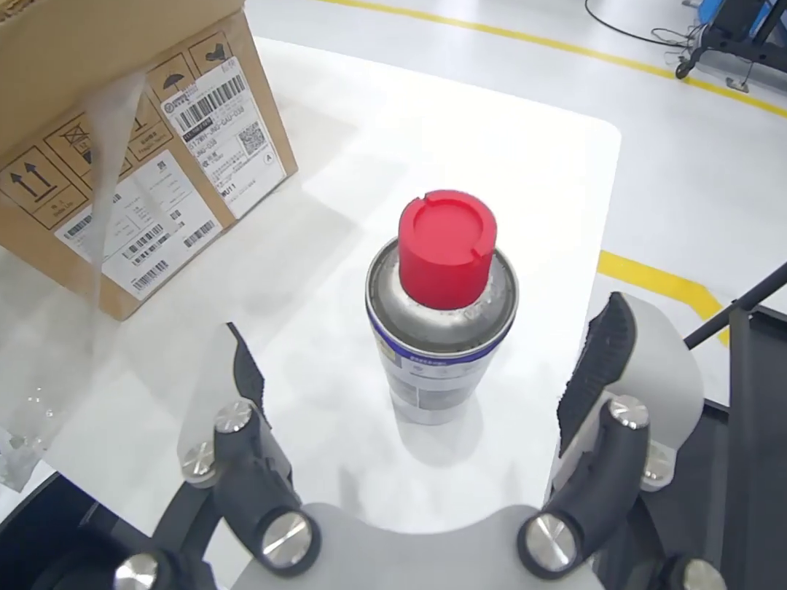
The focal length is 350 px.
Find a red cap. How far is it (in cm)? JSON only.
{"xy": [447, 245], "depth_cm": 11.3}
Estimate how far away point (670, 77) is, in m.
1.719
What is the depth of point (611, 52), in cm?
182.7
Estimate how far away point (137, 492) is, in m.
0.246
